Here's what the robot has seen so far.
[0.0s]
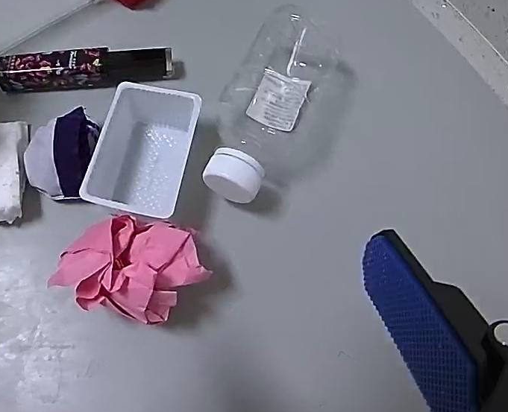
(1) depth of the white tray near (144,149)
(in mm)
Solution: 289 millimeters.
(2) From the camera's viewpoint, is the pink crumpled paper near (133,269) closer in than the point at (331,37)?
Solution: Yes.
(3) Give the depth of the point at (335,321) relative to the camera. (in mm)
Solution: 264 millimeters.
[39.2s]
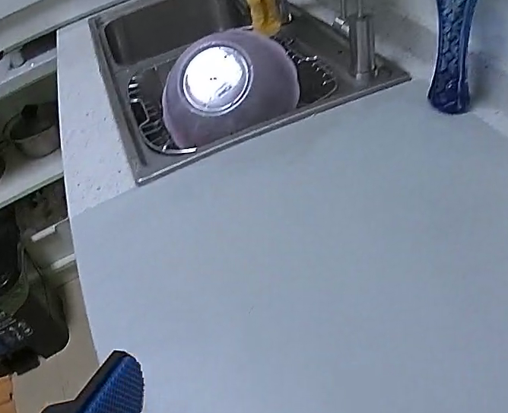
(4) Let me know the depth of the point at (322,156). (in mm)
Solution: 527 millimeters.
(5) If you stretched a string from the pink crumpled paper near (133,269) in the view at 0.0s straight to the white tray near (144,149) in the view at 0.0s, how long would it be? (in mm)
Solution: 104 millimeters.
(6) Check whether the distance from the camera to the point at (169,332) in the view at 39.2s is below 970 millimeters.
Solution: Yes.
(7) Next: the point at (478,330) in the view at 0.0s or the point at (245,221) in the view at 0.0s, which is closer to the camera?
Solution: The point at (478,330) in the view at 0.0s.
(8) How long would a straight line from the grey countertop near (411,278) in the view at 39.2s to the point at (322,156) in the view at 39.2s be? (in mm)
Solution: 191 millimeters.
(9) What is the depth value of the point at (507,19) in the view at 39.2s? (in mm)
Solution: 468 millimeters.
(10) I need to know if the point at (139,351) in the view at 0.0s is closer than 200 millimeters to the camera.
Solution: No.
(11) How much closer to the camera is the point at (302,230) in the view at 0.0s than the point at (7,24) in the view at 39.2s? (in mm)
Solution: 735 millimeters.
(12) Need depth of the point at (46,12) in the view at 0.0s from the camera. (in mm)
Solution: 300 millimeters.
